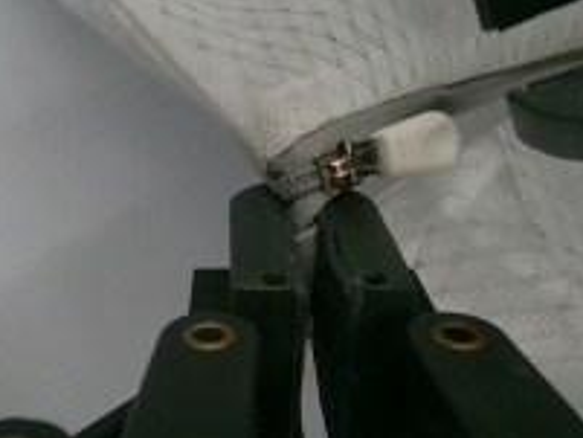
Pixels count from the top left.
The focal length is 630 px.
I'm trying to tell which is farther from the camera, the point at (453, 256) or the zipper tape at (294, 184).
The point at (453, 256), it's more distant.
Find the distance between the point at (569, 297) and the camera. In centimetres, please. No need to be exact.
Maybe 17 centimetres.
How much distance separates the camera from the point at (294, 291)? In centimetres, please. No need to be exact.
I'd say 8 centimetres.
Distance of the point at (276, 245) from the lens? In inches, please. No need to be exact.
Estimated at 3 inches.
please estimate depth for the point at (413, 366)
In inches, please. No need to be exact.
It's about 3 inches away.
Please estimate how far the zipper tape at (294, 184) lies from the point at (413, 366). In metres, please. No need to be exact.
It comes to 0.04 metres.
